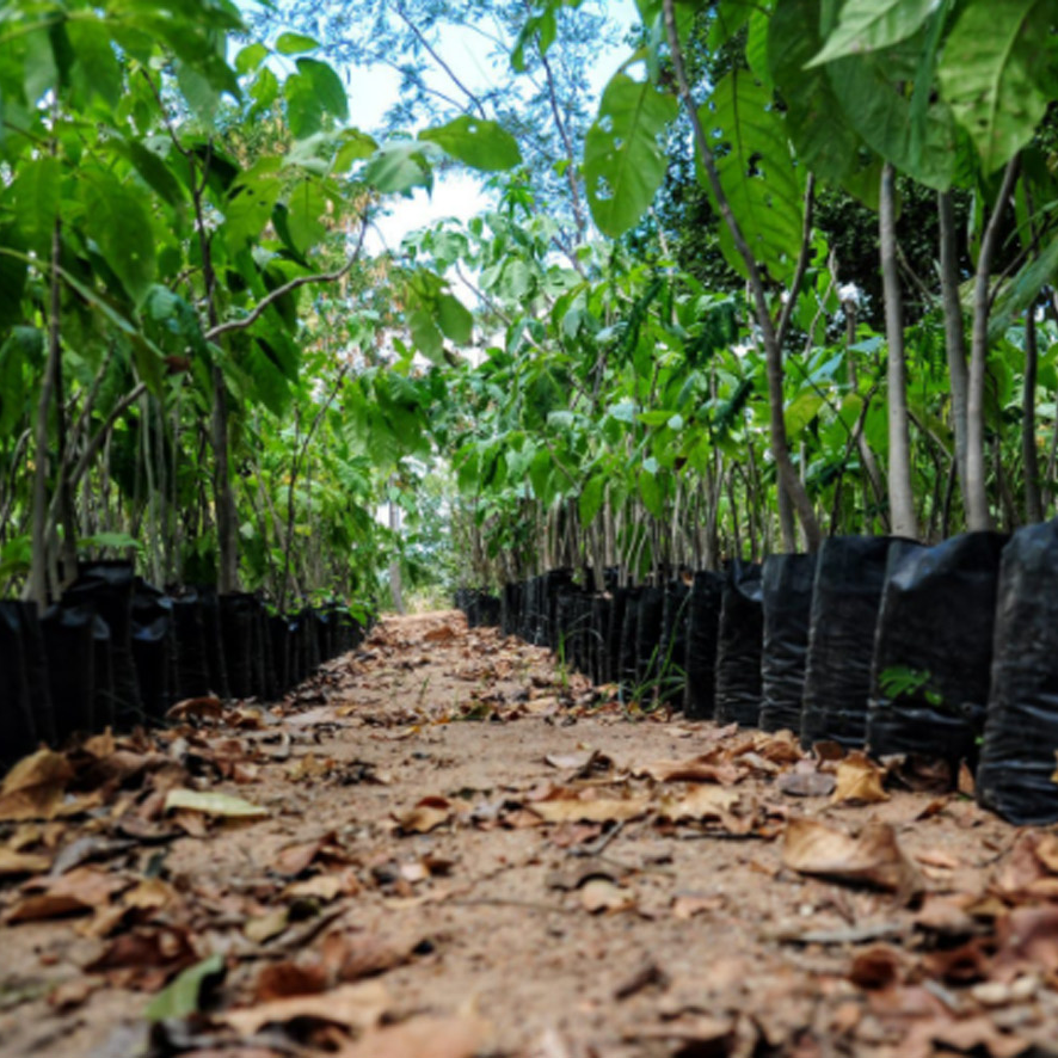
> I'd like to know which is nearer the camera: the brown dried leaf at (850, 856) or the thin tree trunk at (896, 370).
brown dried leaf
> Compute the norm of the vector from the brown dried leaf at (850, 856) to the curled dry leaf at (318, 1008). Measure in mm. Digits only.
412
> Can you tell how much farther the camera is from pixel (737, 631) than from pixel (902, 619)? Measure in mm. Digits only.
471
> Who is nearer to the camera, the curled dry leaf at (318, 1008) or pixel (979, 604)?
curled dry leaf at (318, 1008)
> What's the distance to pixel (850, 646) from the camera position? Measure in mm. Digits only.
1265
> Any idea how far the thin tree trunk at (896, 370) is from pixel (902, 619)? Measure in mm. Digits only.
285
